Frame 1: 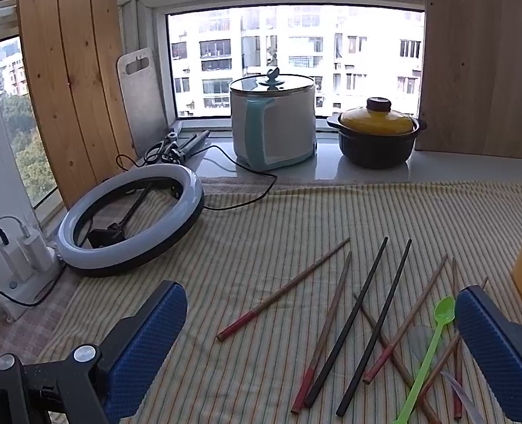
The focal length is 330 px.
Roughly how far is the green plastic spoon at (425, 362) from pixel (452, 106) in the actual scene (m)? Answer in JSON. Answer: {"value_m": 0.557}
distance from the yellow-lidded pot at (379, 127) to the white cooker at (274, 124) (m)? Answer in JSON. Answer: {"value_m": 0.188}
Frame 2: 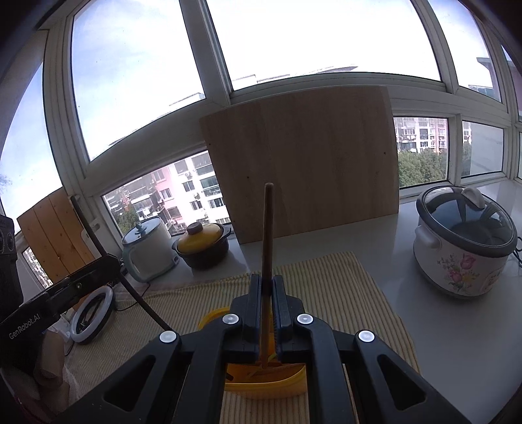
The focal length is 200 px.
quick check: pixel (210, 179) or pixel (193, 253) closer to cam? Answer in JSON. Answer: {"value": "pixel (193, 253)"}
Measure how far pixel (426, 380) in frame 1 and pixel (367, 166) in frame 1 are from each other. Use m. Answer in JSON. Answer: {"value_m": 0.430}
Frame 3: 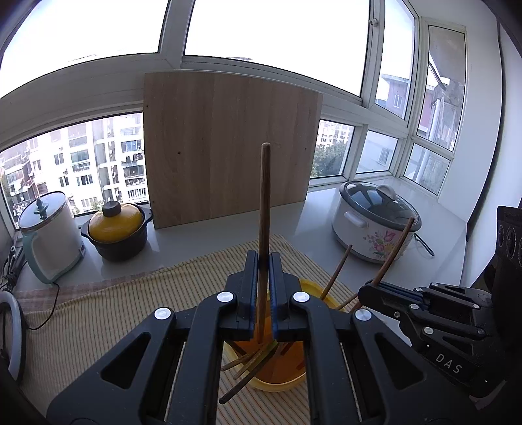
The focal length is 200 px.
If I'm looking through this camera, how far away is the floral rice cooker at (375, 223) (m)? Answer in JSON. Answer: {"value_m": 0.429}
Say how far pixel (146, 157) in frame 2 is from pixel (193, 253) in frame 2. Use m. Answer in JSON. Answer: {"value_m": 0.362}
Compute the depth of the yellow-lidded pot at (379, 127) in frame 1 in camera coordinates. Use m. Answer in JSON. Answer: {"value_m": 0.544}
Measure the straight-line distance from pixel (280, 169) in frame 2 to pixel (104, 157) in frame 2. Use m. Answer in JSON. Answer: {"value_m": 0.657}
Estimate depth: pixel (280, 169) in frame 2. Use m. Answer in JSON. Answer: {"value_m": 0.535}
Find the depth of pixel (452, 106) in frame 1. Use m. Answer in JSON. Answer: {"value_m": 0.582}
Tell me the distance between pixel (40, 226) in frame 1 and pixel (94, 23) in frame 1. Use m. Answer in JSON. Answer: {"value_m": 0.376}
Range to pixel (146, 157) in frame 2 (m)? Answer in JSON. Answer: {"value_m": 0.559}
